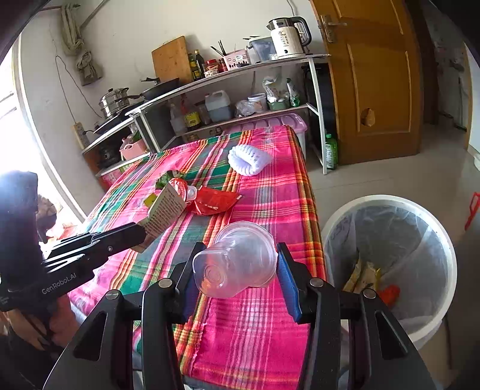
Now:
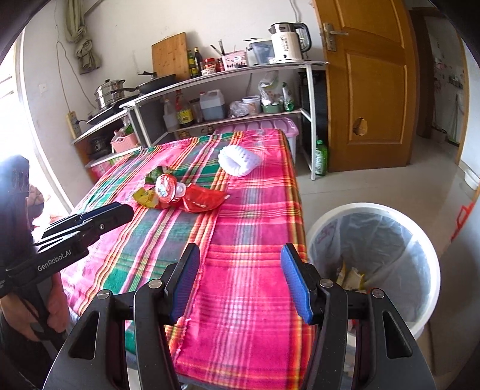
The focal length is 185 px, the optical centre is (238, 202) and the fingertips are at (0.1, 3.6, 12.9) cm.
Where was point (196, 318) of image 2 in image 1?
[212, 322]
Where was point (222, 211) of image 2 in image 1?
[235, 212]
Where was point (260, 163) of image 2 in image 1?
[271, 161]
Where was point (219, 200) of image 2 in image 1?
[231, 201]
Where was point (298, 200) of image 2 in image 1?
[311, 197]
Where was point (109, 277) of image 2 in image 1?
[123, 285]
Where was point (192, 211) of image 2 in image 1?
[204, 214]
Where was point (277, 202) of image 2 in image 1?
[290, 199]
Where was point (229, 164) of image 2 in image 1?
[239, 164]
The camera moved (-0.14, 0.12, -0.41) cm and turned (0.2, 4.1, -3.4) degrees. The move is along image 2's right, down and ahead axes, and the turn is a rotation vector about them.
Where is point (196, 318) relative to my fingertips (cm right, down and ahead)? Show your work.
Match in image 1: (212, 322)
Lens distortion: too large to triangulate
Depth by eye ≈ 14.7 cm
Right of the camera ≈ -4.0 cm
Down from the camera ≈ 11.0 cm
From the fingertips = (right, down, depth) − fingertips = (-4.0, 11.0, 14.7) − (0.1, 3.6, 12.9) = (-4.1, 7.4, 1.8) cm
Would the fingertips close on that exact spot? no
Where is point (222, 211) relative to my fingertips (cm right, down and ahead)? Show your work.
Match in image 1: (235, 212)
Lens distortion: small
Without the rotation = (235, 212) rotated by (-0.2, -4.1, 3.4) degrees = (221, 212)
Shift in x = 221 − 222 = -1 px, too small to triangulate
Depth by eye ≈ 26.4 cm
Right of the camera = (x − centre x) × depth / focal length = (222 − 238) × 26.4 / 185 = -2.3 cm
Down from the camera = (y − centre y) × depth / focal length = (211 − 202) × 26.4 / 185 = 1.3 cm
From the fingertips = (right, down, depth) − fingertips = (-2.3, 1.3, 26.4) − (0.1, 3.6, 12.9) = (-2.4, -2.3, 13.5) cm
Would the fingertips close on that exact spot? no
